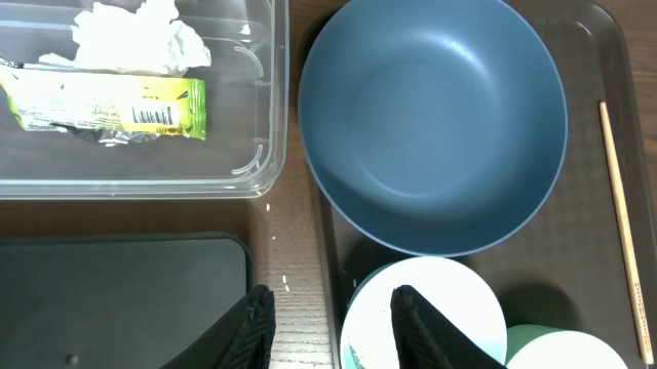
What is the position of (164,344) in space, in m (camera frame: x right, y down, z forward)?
(-0.125, 0.120, 0.248)

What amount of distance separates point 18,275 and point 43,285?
1.8cm

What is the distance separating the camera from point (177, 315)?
0.823 feet

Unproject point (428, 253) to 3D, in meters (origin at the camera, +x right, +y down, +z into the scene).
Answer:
(0.066, 0.046, 0.226)

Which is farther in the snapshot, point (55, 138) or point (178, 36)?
point (55, 138)

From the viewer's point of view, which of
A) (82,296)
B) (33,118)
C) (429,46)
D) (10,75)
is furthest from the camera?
(429,46)

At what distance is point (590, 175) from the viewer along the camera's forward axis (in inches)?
12.05

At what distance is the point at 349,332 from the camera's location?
0.255m

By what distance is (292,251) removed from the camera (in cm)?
26.8

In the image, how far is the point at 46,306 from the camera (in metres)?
0.239

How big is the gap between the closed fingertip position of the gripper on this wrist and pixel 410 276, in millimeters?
158

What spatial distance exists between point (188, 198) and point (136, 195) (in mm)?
38

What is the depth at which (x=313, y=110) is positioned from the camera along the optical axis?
0.811 feet

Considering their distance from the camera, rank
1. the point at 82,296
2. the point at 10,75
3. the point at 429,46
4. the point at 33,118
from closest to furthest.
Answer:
1. the point at 10,75
2. the point at 33,118
3. the point at 82,296
4. the point at 429,46

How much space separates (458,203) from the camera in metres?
0.274

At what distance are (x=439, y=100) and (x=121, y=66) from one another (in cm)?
24.3

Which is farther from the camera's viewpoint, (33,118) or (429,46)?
(429,46)

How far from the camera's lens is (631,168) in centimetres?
30.8

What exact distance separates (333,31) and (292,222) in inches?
5.83

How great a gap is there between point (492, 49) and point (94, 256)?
349 mm

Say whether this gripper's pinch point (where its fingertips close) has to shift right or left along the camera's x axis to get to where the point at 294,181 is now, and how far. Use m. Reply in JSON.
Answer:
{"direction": "left", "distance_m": 0.029}

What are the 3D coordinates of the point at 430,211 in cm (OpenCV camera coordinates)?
(8.2, 2.2, 27.3)

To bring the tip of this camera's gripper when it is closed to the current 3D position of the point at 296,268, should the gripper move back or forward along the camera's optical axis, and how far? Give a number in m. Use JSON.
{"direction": "forward", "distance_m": 0.172}

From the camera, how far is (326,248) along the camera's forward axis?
10.65 inches

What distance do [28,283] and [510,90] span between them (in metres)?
0.400

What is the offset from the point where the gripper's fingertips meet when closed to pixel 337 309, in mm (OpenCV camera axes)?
(6, 66, 173)
